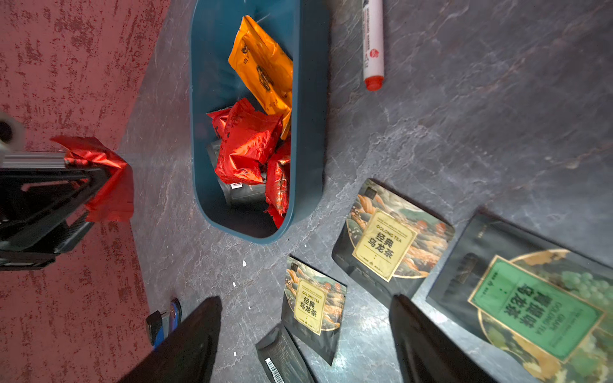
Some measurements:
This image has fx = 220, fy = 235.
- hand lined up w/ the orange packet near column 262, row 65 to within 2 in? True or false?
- False
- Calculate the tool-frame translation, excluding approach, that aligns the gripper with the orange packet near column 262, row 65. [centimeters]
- Left 4.6 cm, up 9.3 cm
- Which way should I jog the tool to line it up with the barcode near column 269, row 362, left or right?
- Left
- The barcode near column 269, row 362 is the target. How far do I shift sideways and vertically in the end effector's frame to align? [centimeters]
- Left 4.9 cm, down 25.5 cm
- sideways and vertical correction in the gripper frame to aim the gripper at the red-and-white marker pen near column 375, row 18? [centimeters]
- Right 5.7 cm, up 12.4 cm
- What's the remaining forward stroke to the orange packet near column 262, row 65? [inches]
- 8.1 in
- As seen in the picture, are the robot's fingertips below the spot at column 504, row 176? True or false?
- True
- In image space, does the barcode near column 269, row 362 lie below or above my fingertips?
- Below
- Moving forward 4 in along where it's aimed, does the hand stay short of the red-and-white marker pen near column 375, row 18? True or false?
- True
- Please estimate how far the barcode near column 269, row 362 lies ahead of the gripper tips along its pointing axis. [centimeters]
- 10.6 cm
